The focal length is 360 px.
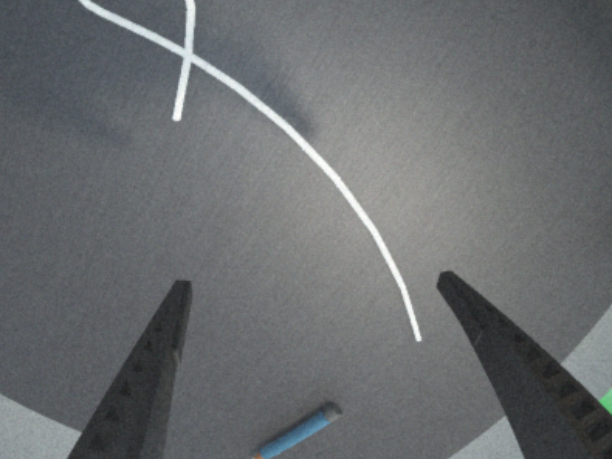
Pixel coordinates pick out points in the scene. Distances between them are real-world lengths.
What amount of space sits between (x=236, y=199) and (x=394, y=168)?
0.338 ft

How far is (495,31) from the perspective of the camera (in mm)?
192

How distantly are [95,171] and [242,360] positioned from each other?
7.51 inches

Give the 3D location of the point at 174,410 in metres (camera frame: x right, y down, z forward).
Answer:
(-0.124, 0.183, 0.307)

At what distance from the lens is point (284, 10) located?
0.556ft

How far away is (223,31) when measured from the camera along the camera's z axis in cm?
16.9

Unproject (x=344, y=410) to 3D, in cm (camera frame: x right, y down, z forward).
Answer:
(4.7, 18.9, 34.5)

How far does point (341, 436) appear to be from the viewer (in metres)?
0.37

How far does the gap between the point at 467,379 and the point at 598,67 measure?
342mm

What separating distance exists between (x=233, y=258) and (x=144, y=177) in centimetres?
7.9

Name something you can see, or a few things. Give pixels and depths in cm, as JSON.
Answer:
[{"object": "marker", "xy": [299, 431], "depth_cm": 33.5}]

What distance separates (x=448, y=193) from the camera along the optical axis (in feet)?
0.79

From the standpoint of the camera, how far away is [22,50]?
14.4 cm

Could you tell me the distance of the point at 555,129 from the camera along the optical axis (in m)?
0.23

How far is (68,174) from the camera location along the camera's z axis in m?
0.19
